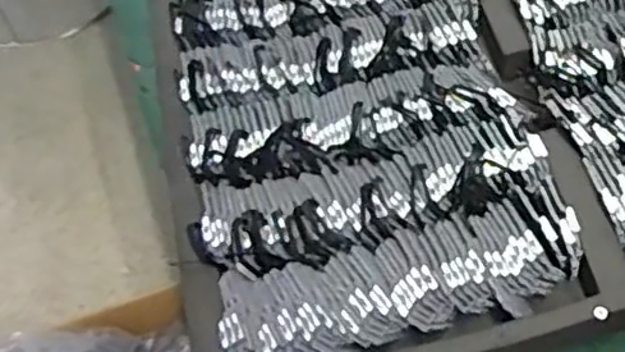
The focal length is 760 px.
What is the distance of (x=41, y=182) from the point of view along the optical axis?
4.726 feet

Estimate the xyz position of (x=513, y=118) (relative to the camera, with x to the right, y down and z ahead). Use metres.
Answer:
(0.116, -0.034, 0.433)

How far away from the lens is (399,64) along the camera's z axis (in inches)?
18.43

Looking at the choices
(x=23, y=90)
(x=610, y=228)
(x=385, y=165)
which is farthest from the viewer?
(x=23, y=90)

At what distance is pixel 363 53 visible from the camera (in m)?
0.471

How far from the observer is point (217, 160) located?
1.464ft

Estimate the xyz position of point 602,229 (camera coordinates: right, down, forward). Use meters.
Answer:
(0.152, 0.028, 0.382)

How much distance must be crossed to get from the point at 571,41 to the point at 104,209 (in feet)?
3.443

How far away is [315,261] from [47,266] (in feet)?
3.284

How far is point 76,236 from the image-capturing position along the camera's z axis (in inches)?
53.21

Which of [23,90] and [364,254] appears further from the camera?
[23,90]

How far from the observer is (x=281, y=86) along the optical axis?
0.473 metres

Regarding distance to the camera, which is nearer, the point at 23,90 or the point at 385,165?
the point at 385,165

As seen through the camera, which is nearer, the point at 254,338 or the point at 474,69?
the point at 254,338

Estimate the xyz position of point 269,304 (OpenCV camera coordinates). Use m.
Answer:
(-0.021, 0.066, 0.401)

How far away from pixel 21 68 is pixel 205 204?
123.3 centimetres

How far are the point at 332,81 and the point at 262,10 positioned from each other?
7.2cm

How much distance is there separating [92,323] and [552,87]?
781 millimetres

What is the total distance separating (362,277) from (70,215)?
3.503ft

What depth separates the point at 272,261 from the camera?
40.9cm

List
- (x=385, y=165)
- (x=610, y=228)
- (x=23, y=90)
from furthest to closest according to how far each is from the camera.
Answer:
(x=23, y=90), (x=385, y=165), (x=610, y=228)

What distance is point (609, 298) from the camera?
1.200ft

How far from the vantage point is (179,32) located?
0.505m
